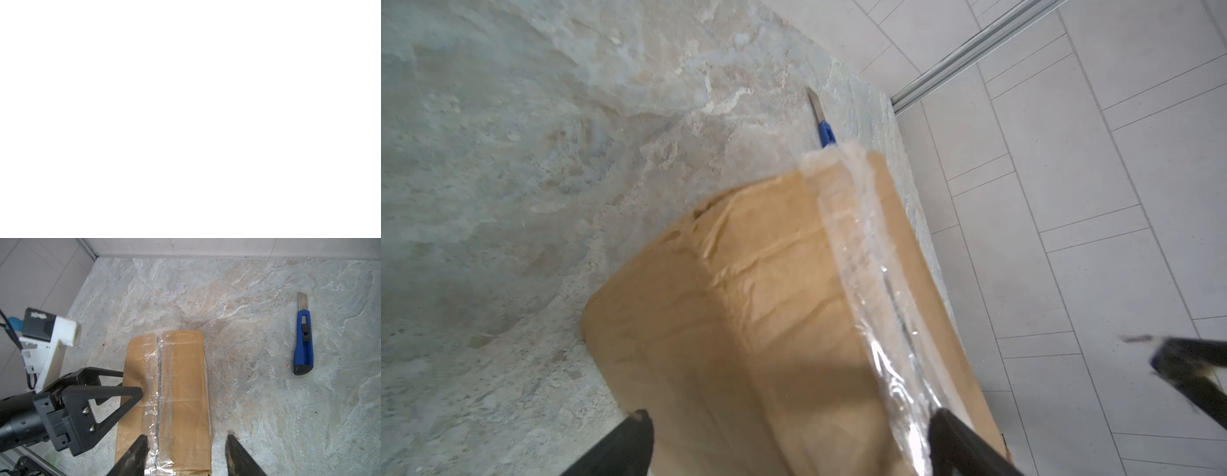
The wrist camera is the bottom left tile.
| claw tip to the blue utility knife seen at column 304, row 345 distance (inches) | 14.2 |
